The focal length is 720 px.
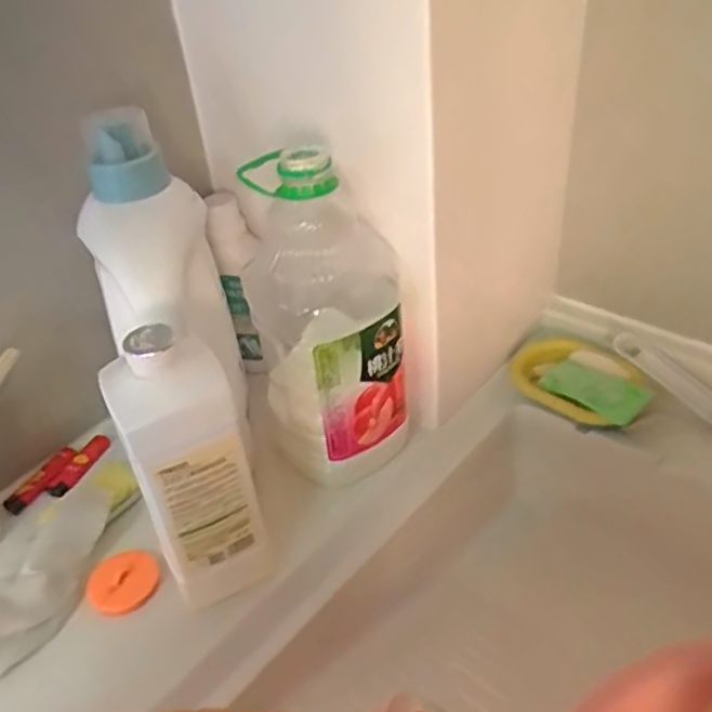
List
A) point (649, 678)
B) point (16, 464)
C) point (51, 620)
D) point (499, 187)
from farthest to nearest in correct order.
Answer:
point (16, 464)
point (499, 187)
point (51, 620)
point (649, 678)

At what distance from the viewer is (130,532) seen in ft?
2.105

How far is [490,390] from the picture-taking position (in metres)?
0.737

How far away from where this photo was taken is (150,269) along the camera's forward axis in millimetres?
574

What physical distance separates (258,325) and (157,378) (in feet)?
0.568

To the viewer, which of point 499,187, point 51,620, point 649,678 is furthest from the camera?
point 499,187

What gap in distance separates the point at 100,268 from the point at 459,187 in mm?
299

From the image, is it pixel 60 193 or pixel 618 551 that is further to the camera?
pixel 60 193

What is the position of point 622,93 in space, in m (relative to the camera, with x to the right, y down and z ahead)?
(0.251, -0.247, 0.681)

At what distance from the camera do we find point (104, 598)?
57.5 centimetres

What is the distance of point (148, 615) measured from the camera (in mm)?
573

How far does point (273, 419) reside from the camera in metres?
0.648

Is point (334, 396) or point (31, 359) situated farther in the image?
point (31, 359)

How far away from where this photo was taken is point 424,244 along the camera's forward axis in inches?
23.23

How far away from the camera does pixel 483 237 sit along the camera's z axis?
2.193 ft

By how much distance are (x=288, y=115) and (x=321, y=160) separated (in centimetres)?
20.5

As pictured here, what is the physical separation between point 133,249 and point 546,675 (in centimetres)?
47.8

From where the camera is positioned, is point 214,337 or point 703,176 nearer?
point 214,337

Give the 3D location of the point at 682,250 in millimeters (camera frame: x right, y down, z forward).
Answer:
(322, -104, 714)

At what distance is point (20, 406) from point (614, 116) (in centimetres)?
63.6

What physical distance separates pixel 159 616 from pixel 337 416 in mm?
212

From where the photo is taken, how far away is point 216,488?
0.512 metres

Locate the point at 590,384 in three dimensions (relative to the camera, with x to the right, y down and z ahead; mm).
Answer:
(224, 27, 692)
